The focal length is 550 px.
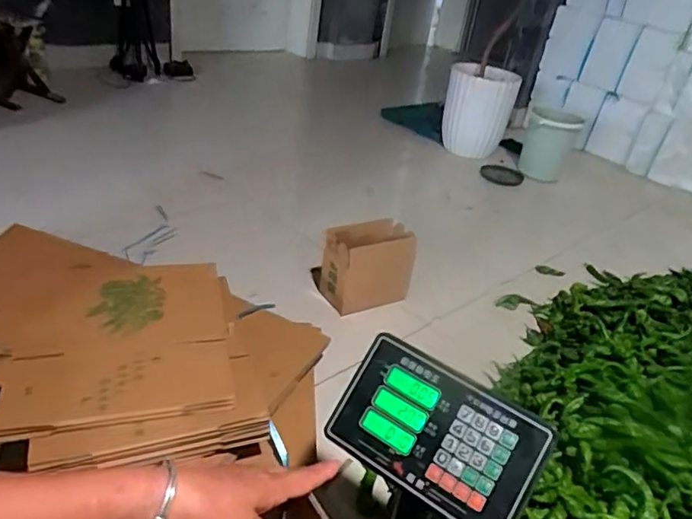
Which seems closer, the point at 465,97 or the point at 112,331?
the point at 112,331

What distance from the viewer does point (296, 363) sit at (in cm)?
107.5

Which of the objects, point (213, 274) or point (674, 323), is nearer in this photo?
point (213, 274)

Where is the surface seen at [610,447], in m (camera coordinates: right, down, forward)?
(0.449, 0.319, 0.914)

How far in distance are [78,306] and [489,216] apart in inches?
56.76

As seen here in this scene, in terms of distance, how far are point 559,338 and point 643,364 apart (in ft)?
0.621

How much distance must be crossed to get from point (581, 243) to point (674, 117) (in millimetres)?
894

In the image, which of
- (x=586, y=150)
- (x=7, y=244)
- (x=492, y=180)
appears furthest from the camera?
(x=586, y=150)

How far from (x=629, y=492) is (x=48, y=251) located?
3.799ft

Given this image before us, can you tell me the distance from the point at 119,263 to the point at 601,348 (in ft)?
3.278

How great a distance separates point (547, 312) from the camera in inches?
56.17

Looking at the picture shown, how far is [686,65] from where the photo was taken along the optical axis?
2333 mm

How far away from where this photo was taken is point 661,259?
2.025 m

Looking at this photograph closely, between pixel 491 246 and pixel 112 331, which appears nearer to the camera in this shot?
pixel 112 331

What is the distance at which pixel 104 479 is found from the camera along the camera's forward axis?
0.368m

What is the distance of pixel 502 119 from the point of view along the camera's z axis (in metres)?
2.392

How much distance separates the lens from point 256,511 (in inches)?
15.79

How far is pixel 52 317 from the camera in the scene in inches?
38.55

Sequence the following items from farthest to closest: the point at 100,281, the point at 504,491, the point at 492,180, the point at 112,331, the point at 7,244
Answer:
1. the point at 492,180
2. the point at 7,244
3. the point at 100,281
4. the point at 112,331
5. the point at 504,491

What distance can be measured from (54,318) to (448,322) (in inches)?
33.26

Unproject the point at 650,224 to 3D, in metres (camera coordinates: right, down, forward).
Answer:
(1.168, -0.135, 2.057)

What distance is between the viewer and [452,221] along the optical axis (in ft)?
6.476

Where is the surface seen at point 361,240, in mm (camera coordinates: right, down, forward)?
(39, -48, 1350)
